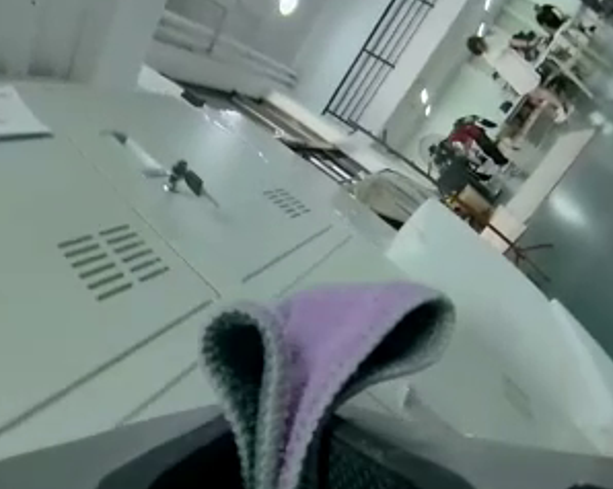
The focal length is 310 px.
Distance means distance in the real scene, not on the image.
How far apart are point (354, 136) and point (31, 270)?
19.336 ft

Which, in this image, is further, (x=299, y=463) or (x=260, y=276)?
(x=260, y=276)

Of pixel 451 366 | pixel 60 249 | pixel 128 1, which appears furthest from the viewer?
pixel 128 1

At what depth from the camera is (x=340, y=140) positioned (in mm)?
5573

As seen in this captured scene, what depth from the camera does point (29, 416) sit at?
0.10 metres

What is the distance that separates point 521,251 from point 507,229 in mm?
802

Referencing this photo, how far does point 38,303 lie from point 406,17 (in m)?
6.62

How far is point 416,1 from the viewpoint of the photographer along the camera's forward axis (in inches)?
184.73

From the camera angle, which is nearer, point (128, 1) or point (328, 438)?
point (328, 438)

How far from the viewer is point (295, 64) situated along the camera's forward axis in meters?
5.81

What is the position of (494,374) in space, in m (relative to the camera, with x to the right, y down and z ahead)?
(0.274, 0.185, 0.398)

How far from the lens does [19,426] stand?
3.72 inches

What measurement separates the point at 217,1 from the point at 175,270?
198.36 inches

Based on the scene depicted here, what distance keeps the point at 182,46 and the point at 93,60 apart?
342.0 centimetres

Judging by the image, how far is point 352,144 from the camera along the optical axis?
18.205 feet

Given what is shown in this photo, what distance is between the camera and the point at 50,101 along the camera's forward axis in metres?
0.32

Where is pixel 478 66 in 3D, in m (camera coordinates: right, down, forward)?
(3.147, -3.187, 4.886)

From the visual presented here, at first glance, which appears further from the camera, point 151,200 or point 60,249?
point 151,200

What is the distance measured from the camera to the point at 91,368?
0.14 metres

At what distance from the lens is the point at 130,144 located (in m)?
0.34

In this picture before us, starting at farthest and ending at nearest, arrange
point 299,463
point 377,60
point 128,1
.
point 377,60 → point 128,1 → point 299,463

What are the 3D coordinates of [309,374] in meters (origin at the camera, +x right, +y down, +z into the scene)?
(0.001, 0.035, 0.078)

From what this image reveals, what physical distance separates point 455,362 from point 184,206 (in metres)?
0.37
